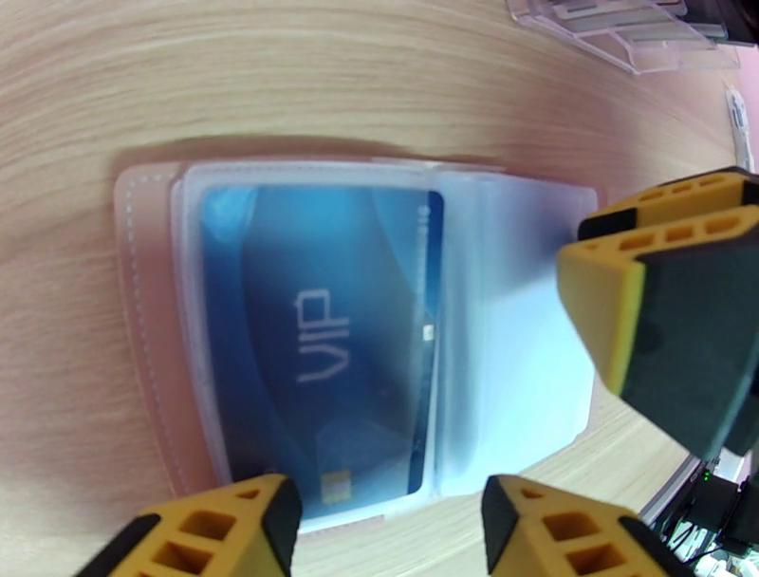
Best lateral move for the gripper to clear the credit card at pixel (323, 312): right.
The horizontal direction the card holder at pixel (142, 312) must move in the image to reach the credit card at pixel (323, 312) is right.
